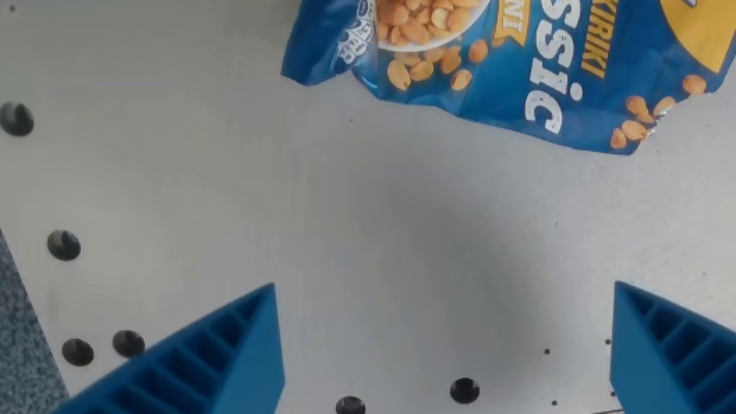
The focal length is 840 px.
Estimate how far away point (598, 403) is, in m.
0.52
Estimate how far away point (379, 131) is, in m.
0.44
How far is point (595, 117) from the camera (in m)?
0.41
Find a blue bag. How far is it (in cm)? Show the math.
Position in the image: (530, 28)
Edge pixels: (285, 53), (735, 53)
Span in pixels = 735 - 285 = 450 px
Physical span: about 20.9 cm
Distance = focal length * physical span / span in pixels = 840 * 20.9 / 450 = 39.0 cm
